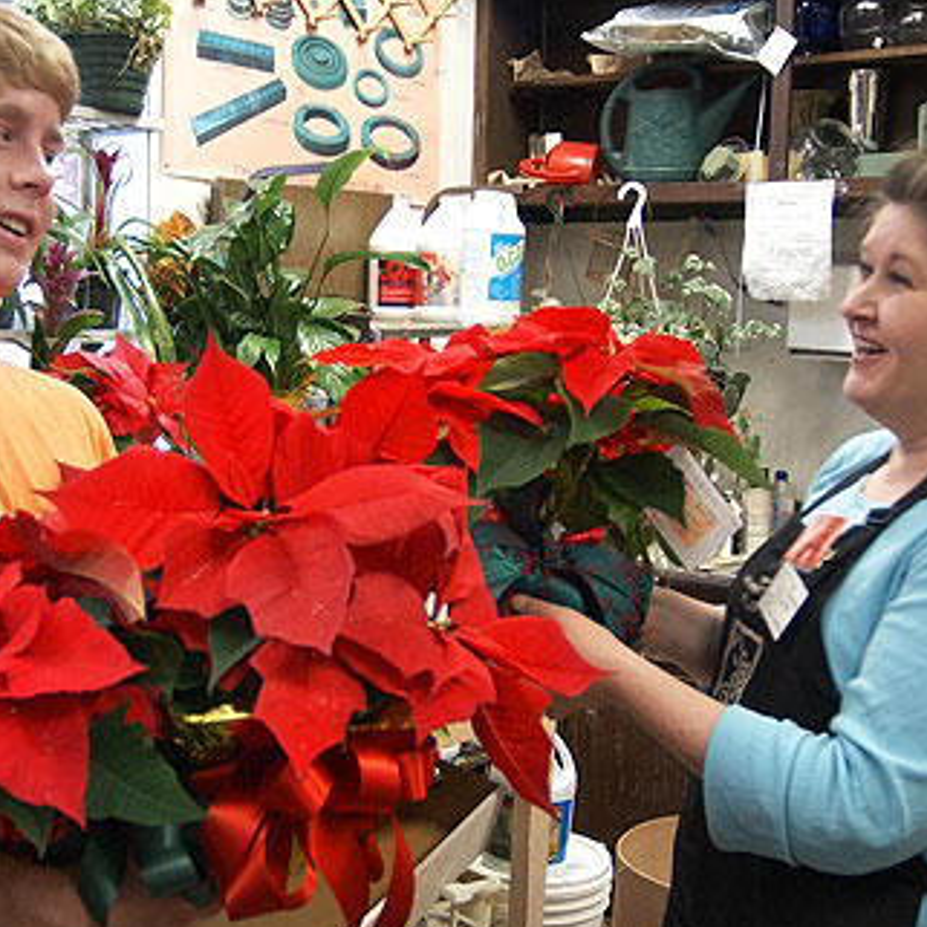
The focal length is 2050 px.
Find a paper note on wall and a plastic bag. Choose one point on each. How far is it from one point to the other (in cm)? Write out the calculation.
Paper note on wall: at (789, 241), depth ≈ 383.8 cm
Plastic bag: at (688, 30), depth ≈ 393.7 cm
Difference in the image plane ≈ 45.4 cm
Depth difference = 393.7 - 383.8 = 9.9 cm
Straight-line distance = √(difference in the image plane² + depth difference²) = √(45.4² + 9.9²) = 46.5 cm
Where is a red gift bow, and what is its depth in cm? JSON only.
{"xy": [316, 824], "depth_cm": 175.3}
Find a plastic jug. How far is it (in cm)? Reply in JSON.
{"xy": [492, 261], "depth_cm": 368.3}
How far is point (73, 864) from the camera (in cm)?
177.5
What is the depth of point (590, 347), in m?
2.015
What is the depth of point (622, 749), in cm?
388.2
